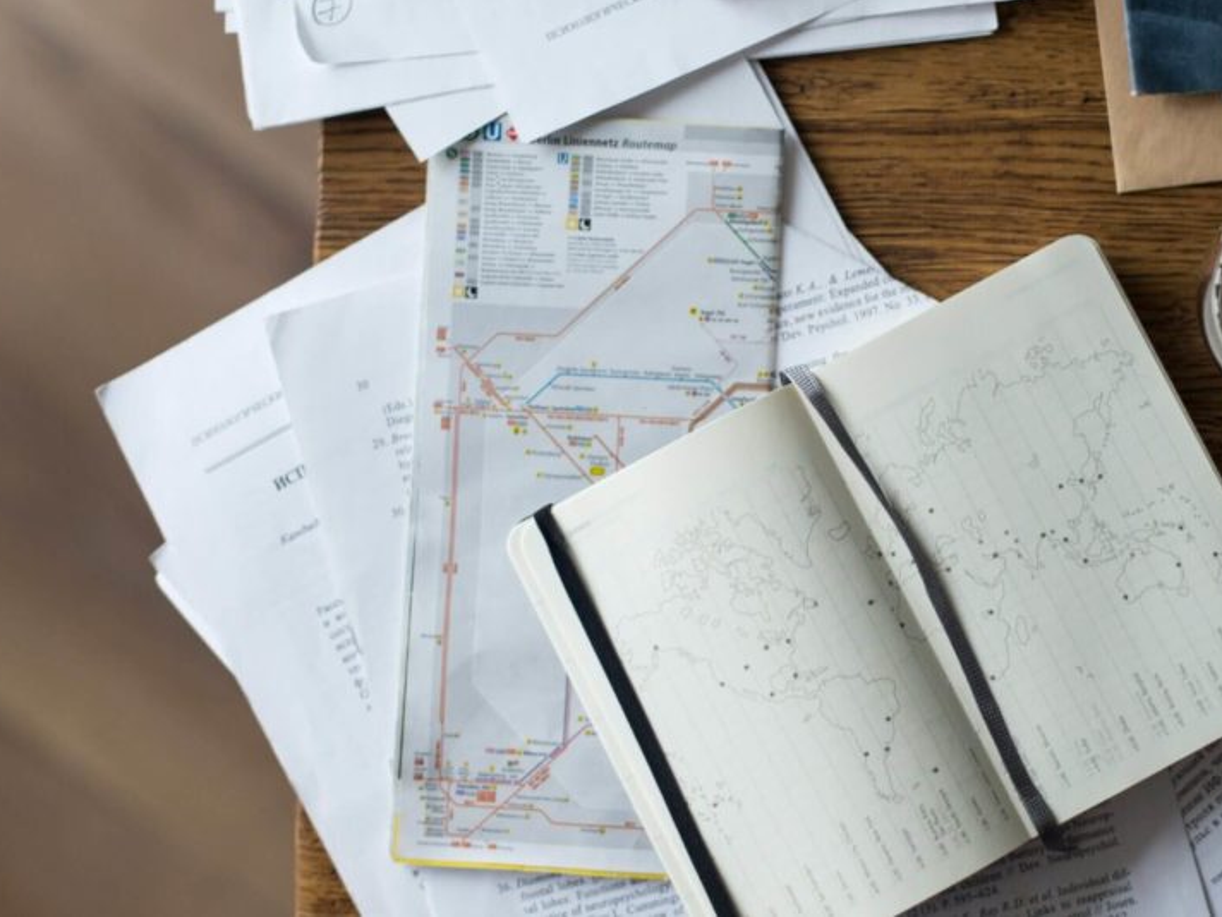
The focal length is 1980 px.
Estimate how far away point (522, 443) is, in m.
0.575
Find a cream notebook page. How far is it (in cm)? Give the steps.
Location: (1070, 526)
Opposite edges: (953, 297), (1190, 751)
Apparent span = √((1190 − 953)² + (751 − 297)²) = 512 px
Real span ≈ 14.4 cm
Distance from the camera = focal length × real span / apparent span = 1980 × 14.4 / 512 = 55.7 cm
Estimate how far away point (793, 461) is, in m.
0.558
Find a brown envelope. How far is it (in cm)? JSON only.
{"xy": [1166, 119], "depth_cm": 56.9}
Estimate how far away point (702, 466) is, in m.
0.557
